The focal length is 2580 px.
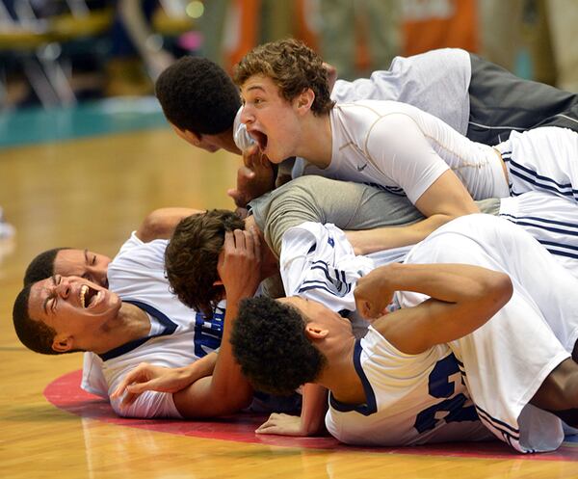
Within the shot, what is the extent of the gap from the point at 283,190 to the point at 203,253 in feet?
1.79

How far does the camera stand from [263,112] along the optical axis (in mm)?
9008

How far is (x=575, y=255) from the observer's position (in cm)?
848

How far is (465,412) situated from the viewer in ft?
26.0

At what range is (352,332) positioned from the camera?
7.93 meters

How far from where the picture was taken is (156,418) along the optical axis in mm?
9266

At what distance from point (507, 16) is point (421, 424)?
49.7 ft

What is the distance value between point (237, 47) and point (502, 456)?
21.8 metres

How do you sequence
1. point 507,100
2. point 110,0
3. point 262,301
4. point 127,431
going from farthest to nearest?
point 110,0, point 507,100, point 127,431, point 262,301

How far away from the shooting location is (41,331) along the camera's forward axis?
9.37 m

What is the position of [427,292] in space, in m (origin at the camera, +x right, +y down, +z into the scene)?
(0.39, 0.15, 7.34)

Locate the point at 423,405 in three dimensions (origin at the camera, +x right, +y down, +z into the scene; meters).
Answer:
(0.40, 0.50, 7.74)

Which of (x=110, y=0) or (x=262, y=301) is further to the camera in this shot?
(x=110, y=0)

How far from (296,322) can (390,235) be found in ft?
4.93

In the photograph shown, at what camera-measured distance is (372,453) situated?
25.6ft

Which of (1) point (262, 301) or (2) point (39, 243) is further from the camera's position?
(2) point (39, 243)

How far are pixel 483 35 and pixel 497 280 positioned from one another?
15780 mm

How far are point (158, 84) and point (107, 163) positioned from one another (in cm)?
1411

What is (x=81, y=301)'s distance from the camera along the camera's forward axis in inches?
368

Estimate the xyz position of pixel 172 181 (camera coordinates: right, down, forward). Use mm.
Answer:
(-975, -486, 21703)

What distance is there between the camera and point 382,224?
909 cm

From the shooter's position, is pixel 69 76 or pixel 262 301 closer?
pixel 262 301

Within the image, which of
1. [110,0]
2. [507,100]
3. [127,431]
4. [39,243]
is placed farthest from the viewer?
[110,0]
